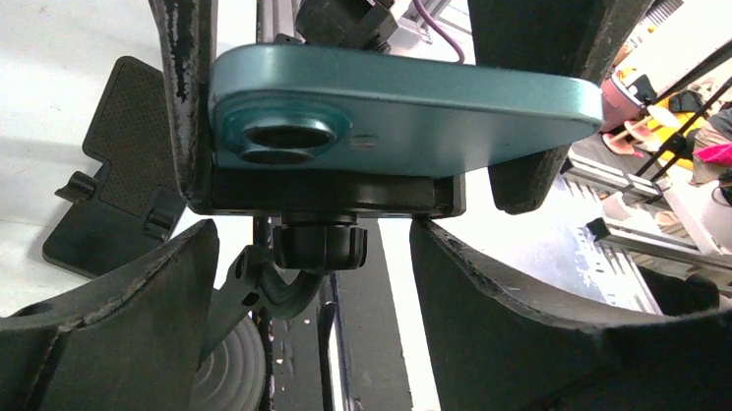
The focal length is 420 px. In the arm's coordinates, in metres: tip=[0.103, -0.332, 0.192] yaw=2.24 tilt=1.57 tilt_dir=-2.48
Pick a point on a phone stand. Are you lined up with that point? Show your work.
Phone stand: pixel (340, 198)
Where the gripper would land, going straight down: (192, 363)
Gap right in the image ≈ -0.011 m, after correcting for the viewing angle (in raw pixels, the point is right of the landing spot)
Gap up in the image ≈ -0.018 m, after correcting for the viewing angle (in raw pixels, the point is above the landing spot)
Image right, in the arm's axes = (cos(yaw), sin(yaw)) = (cos(2.24), sin(2.24)) = (-0.620, 0.784)
Image up, in the arm's axes = (-sin(yaw), cos(yaw)) = (-0.784, -0.620)
Move = gap right × image right + gap up × image up = -0.011 × (-0.620, 0.784) + (-0.018) × (-0.784, -0.620) = (0.021, 0.003) m
Goal = tip + move = (0.103, -0.332) + (0.021, 0.003) = (0.124, -0.329) m
Distance to move = √(0.021² + 0.003²) = 0.021 m
Lined up (within 0.02 m)? 0.021 ≥ 0.02, so no
